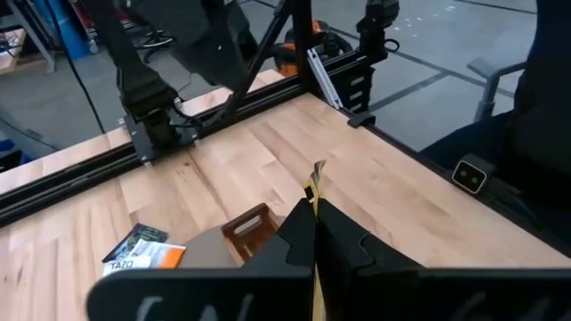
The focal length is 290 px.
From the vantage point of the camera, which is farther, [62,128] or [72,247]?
[62,128]

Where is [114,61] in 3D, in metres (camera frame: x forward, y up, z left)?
(0.480, 0.171, 0.290)

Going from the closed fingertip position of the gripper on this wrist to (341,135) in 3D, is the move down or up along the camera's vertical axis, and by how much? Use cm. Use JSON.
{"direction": "up", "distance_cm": 7.7}

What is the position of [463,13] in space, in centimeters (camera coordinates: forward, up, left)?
(327.6, 171.2, -201.4)

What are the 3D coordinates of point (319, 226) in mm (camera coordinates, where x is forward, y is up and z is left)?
(84, -18, -9)

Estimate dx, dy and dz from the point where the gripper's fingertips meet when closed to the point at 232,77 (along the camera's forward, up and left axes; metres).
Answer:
(0.063, 0.071, 0.043)

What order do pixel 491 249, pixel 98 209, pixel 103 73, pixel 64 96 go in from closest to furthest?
pixel 491 249
pixel 98 209
pixel 64 96
pixel 103 73

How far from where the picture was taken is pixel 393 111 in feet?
6.741

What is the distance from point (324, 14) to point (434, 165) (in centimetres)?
352.5

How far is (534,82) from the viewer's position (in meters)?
0.495

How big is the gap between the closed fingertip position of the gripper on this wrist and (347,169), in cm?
42.6

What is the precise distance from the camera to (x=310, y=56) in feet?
2.198

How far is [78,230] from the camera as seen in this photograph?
1.589ft

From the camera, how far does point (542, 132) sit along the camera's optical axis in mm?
496

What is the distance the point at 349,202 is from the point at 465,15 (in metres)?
3.769

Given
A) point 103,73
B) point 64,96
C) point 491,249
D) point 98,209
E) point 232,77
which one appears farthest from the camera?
point 103,73

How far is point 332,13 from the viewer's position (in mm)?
3516

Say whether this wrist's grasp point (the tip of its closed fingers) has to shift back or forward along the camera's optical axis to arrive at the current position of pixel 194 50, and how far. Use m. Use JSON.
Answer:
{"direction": "forward", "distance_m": 0.081}

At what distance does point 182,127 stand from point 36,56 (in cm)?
382.0

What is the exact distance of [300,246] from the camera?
68 millimetres

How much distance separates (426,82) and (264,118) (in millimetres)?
2069

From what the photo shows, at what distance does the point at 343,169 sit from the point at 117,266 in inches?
15.21

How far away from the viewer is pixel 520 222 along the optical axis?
40.7 centimetres

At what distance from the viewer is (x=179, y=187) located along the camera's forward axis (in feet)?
1.755

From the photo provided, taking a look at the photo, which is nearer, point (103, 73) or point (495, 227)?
point (495, 227)

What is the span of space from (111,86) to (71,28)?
1.066m

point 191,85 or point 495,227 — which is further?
point 191,85
